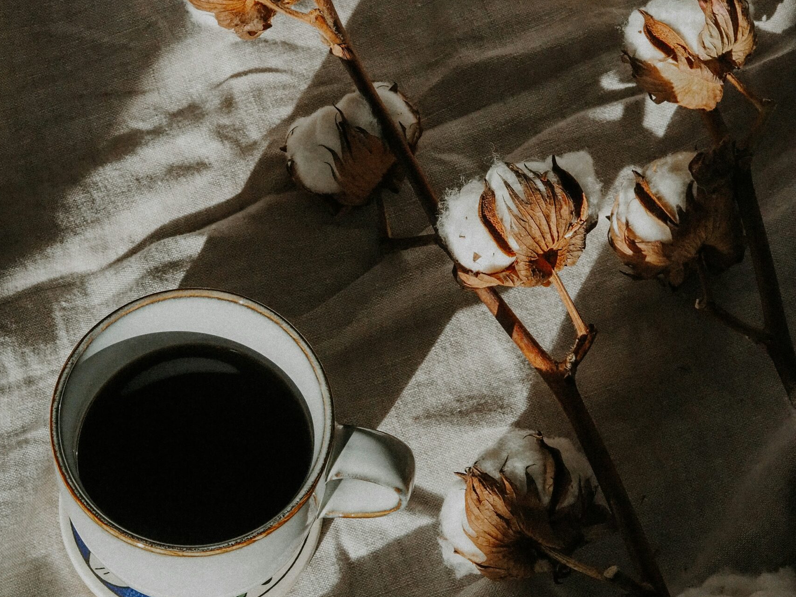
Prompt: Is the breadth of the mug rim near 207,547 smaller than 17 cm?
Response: yes

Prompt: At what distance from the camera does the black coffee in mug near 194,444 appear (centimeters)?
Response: around 53.0 cm

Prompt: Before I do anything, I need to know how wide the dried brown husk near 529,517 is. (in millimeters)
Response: around 41 mm

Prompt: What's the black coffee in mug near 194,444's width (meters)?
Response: around 0.075 m

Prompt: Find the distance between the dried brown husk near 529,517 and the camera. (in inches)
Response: around 19.8 in

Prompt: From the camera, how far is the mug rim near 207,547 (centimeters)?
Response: around 47.1 cm

